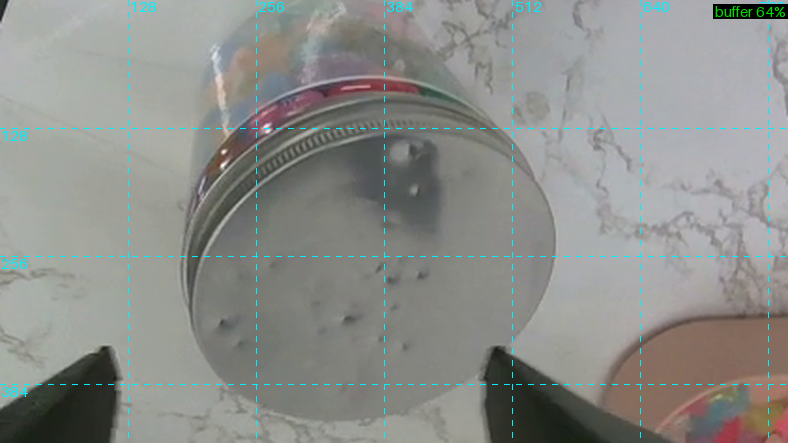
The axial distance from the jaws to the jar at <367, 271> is 2 centimeters.
